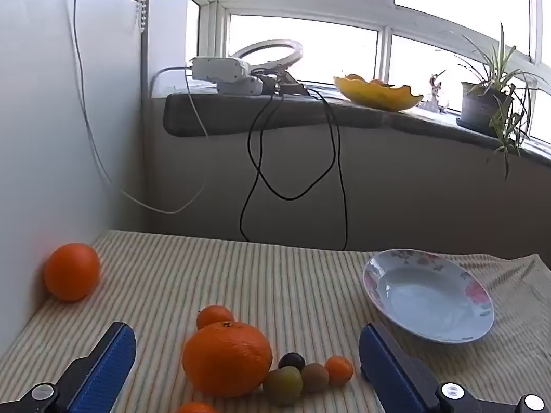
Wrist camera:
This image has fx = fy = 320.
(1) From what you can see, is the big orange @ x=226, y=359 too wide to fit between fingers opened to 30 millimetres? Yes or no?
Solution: yes
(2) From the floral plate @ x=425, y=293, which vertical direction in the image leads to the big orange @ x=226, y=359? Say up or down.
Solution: down
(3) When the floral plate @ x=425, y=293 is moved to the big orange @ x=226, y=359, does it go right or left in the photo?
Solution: left
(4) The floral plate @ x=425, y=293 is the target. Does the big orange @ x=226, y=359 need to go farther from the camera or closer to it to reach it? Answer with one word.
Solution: farther
